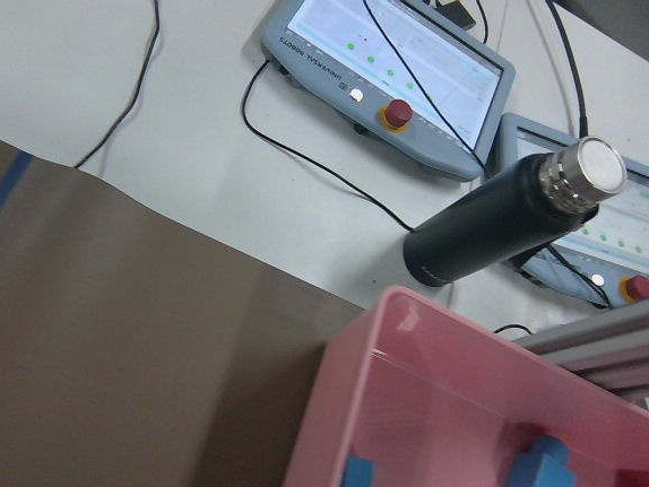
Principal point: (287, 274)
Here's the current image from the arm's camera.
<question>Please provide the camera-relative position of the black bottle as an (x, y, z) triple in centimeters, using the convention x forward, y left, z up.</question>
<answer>[41.3, -20.4, 6.2]</answer>
